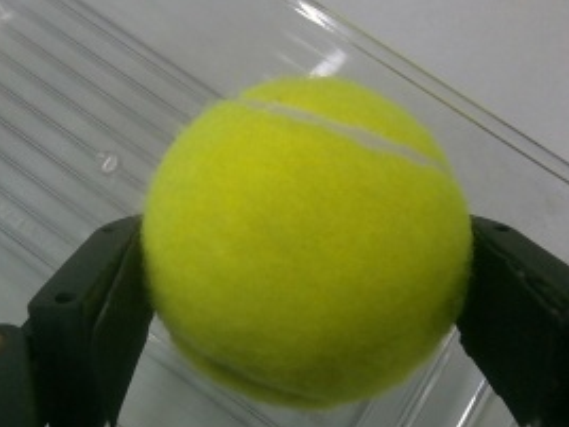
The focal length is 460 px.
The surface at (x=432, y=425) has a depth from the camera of one hundred sixty-four millimetres.
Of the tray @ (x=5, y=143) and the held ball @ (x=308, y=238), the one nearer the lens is the held ball.
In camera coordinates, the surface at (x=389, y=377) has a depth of eighty-two millimetres.
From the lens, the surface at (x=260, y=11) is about one hundred eighty-six millimetres away.
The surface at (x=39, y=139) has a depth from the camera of one hundred sixty-six millimetres.
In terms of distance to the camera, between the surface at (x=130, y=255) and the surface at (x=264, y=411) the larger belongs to the surface at (x=264, y=411).
